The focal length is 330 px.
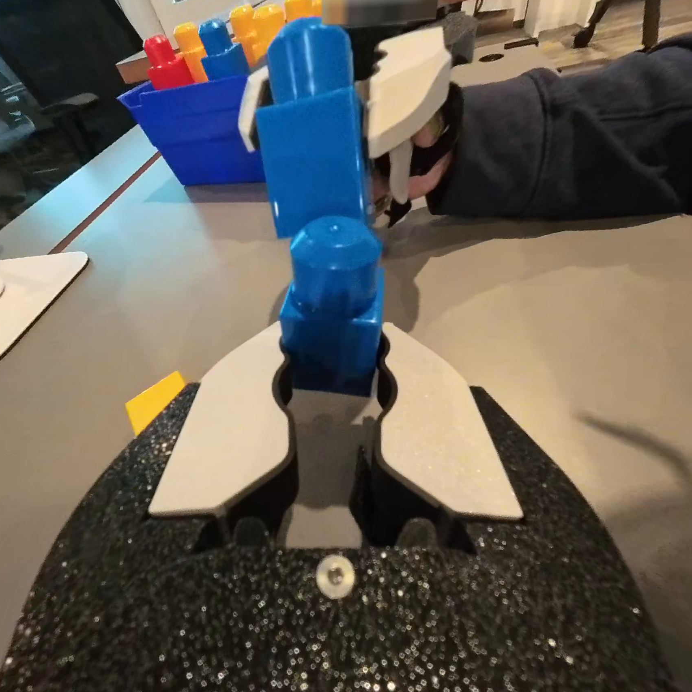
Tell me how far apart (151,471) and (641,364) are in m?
0.22

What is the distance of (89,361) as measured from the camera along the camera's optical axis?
244 millimetres

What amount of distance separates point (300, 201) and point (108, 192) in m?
0.52

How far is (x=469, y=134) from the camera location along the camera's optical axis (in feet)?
0.72

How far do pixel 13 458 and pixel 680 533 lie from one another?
1.132 feet

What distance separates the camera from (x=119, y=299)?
28.9 centimetres

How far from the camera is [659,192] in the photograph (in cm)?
22.4

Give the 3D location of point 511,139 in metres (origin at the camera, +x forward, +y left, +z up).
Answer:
(0.217, -0.105, 0.133)

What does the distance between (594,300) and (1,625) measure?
34.7 cm

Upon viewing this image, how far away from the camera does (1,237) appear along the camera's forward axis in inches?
17.10

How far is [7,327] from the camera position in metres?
0.28

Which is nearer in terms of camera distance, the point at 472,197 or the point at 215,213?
the point at 472,197

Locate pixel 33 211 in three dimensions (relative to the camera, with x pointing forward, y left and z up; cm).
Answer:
(47.3, 47.3, 20.2)

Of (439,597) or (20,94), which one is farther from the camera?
(20,94)

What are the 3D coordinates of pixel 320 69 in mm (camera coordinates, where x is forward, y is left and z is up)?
(97, 8, 82)

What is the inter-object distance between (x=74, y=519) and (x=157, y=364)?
19.3cm

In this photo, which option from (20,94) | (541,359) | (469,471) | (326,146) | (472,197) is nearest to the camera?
(469,471)

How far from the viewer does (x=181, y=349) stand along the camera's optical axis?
0.770 feet

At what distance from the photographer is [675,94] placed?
8.06 inches

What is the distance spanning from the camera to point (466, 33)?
13.2 cm

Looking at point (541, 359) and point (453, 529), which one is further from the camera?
point (541, 359)

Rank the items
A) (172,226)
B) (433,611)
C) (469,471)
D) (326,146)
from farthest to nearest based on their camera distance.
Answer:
(172,226) → (326,146) → (469,471) → (433,611)

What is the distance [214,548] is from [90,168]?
2.419 feet
